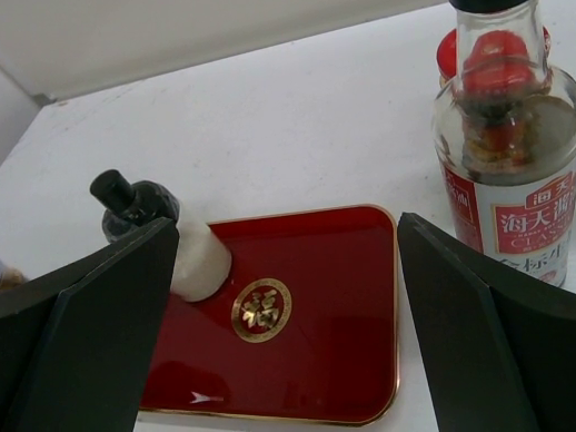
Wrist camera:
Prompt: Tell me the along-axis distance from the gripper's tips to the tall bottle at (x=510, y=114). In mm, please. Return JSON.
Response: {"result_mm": 49}

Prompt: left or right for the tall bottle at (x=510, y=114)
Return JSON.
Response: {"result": "right"}

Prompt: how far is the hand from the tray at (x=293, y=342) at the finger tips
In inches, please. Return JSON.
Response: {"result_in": 8.7}

